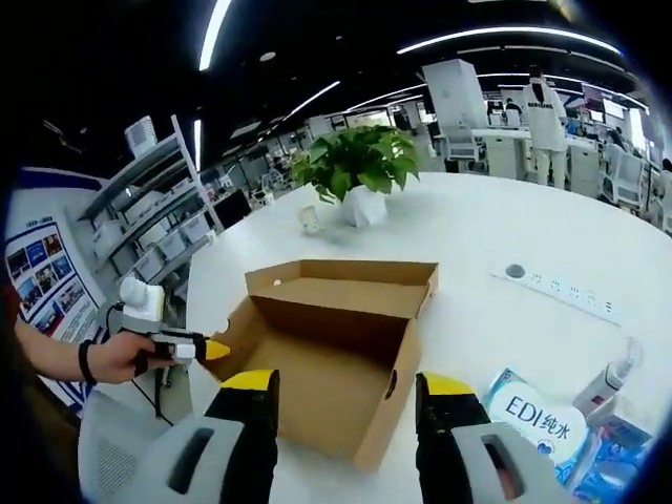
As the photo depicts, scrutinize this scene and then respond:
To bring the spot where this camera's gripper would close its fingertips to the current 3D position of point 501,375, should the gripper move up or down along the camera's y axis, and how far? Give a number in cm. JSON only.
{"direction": "down", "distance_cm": 5.2}

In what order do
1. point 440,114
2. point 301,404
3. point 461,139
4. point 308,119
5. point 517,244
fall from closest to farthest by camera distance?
1. point 301,404
2. point 517,244
3. point 461,139
4. point 440,114
5. point 308,119

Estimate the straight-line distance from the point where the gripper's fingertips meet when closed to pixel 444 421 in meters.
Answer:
0.070

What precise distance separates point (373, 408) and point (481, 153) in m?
3.293

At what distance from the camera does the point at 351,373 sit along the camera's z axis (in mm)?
284

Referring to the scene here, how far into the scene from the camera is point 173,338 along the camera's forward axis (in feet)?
0.780

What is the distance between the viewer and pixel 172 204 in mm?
1766

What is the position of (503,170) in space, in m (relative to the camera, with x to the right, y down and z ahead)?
(2.027, -1.309, 2.147)

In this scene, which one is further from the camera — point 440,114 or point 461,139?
point 440,114

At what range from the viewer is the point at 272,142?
5427 millimetres

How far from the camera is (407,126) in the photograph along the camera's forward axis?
4.881 metres

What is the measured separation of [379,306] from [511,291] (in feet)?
0.762

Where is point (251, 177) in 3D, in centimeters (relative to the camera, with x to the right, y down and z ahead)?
(-277.1, -268.9, 557.4)

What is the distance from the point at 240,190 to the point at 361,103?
472.8cm

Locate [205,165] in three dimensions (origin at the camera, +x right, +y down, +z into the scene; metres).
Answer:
(-3.935, -2.928, 4.700)

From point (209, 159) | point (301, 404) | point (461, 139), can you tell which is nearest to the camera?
point (301, 404)

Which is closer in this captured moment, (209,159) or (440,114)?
(440,114)

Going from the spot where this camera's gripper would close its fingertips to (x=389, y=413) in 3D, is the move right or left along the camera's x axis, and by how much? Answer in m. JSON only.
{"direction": "right", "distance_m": 0.026}

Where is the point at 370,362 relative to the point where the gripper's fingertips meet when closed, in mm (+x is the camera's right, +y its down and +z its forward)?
(20, 72, 161)

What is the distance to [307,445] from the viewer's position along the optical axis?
21.0 cm

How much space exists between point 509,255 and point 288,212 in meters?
1.044

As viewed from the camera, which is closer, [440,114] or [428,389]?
[428,389]

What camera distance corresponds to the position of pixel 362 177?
506mm

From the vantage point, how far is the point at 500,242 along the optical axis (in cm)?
40.2

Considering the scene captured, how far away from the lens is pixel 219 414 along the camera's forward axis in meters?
0.061

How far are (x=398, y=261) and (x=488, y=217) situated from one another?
333 millimetres

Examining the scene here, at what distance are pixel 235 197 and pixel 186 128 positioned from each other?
2.391 metres
